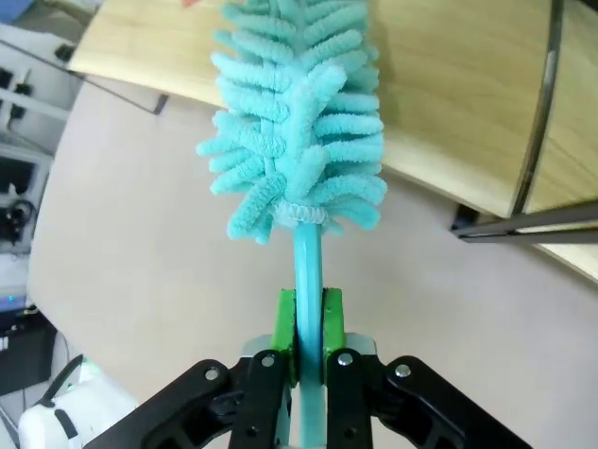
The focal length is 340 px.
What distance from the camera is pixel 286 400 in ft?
0.304

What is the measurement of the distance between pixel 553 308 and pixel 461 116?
258 mm

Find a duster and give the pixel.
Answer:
(299, 159)

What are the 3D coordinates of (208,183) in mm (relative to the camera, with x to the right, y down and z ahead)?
(-107, -48, 393)

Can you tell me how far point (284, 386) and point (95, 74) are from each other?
12.00 inches

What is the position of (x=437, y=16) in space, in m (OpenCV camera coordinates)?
(0.088, -0.133, 0.178)

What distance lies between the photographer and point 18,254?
60.25 inches

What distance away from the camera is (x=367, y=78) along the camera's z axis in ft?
0.385

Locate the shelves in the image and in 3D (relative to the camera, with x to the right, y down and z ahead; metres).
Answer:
(450, 91), at (0.088, -0.078, 0.175)

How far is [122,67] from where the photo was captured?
0.243m

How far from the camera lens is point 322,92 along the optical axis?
106 mm

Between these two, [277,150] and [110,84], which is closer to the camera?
[277,150]

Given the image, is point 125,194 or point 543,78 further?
point 125,194

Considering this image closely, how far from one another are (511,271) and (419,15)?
0.259 m

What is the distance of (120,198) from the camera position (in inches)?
16.98

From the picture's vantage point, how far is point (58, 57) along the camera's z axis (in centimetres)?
169.5

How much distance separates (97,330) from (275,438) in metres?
0.486

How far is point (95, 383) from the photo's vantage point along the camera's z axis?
1.775ft

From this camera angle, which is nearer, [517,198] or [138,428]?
[138,428]
